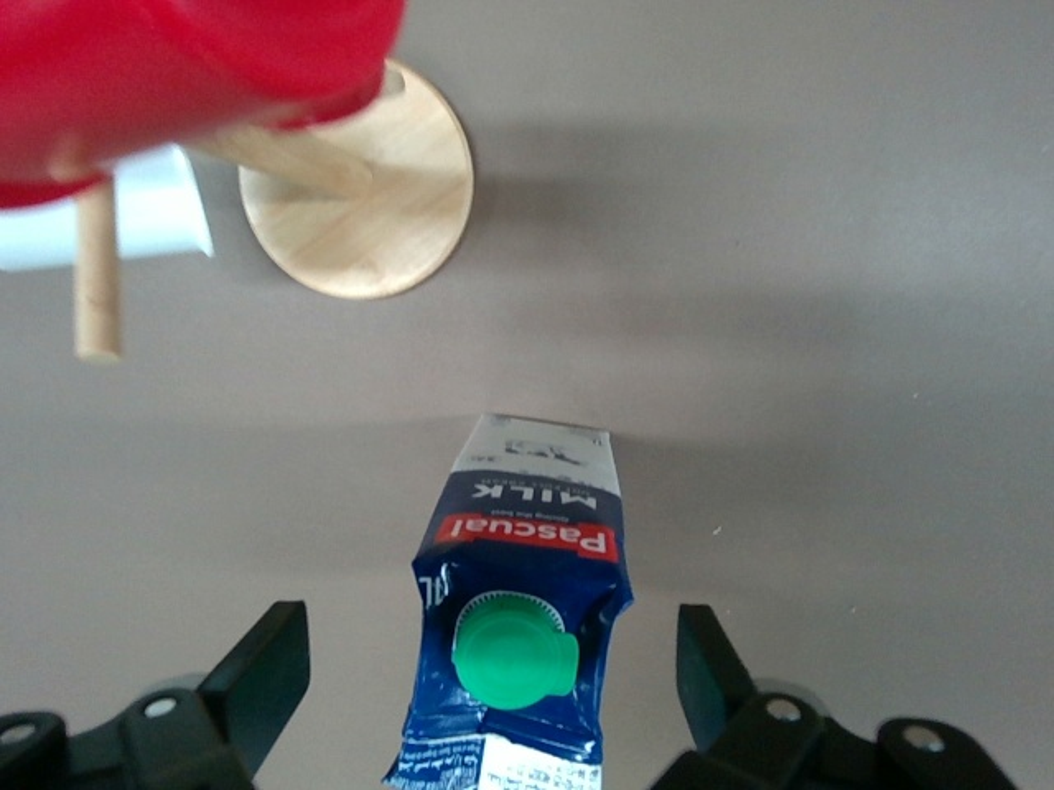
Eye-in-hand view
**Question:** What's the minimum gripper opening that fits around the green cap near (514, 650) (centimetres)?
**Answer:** 3.5 cm

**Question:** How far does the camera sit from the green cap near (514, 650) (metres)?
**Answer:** 0.179 m

